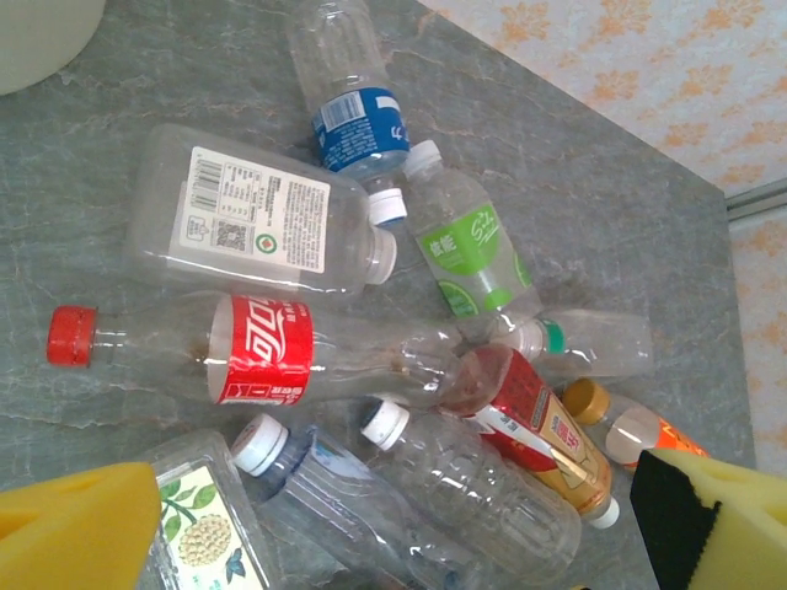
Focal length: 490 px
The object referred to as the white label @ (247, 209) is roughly 84 millimeters long.
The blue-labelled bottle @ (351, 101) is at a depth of 324 millimeters.
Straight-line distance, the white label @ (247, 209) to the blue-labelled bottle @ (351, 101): 108 millimeters.
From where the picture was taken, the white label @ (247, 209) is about 281 millimeters away.
